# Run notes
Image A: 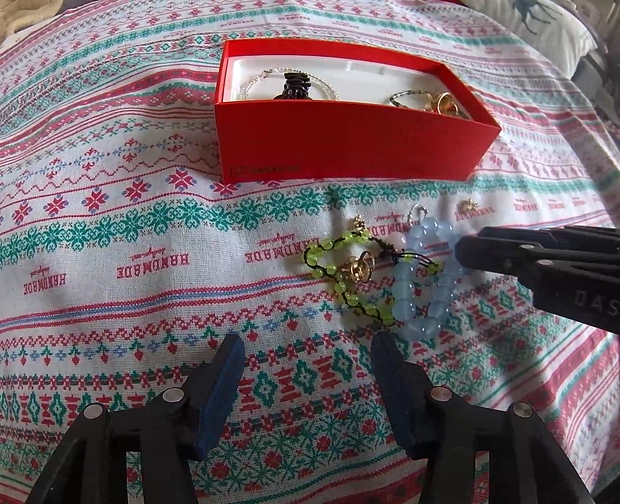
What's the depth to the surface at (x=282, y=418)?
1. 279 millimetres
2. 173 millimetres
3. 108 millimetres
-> 3.
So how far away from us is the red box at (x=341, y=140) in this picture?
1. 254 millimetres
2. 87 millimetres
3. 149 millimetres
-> 3.
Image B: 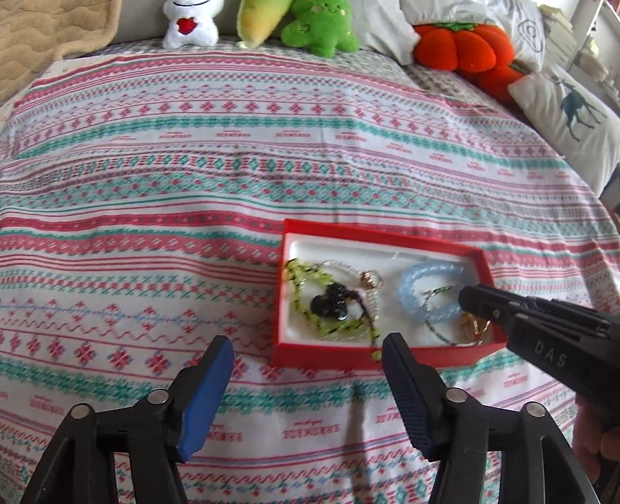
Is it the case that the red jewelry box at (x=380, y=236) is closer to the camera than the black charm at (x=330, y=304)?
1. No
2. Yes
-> 1.
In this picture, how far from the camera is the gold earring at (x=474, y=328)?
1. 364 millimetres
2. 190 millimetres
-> 2.
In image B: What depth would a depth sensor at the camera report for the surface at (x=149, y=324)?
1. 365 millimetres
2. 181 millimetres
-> 2.
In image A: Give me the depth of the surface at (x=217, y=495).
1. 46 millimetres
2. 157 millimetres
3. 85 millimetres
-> 3.
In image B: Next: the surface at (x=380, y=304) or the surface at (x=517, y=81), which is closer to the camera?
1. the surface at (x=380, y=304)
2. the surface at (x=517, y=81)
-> 1.
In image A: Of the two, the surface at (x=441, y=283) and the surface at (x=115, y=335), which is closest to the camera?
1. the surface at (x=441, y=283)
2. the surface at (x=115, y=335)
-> 2.
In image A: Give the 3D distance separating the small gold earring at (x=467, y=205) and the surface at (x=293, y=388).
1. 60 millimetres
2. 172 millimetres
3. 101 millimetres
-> 2.
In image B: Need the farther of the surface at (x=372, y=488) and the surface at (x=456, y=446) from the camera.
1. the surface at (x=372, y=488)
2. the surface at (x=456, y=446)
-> 1.
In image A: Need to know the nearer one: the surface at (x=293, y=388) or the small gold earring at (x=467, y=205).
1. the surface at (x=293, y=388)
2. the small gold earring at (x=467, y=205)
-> 1.
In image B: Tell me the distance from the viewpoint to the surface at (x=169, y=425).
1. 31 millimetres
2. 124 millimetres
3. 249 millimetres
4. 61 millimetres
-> 4.
